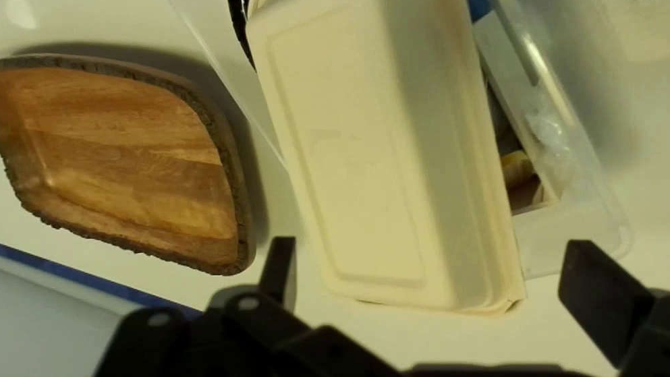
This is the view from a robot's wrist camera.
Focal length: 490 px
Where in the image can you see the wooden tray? 137,159
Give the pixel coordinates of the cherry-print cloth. I can't see the cherry-print cloth here.
